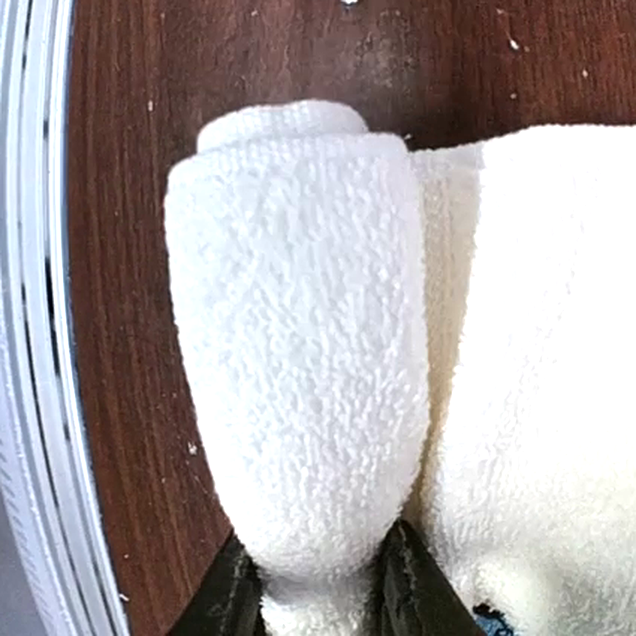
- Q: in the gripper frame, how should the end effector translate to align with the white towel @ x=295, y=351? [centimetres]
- 0.4 cm left, then 4.9 cm up
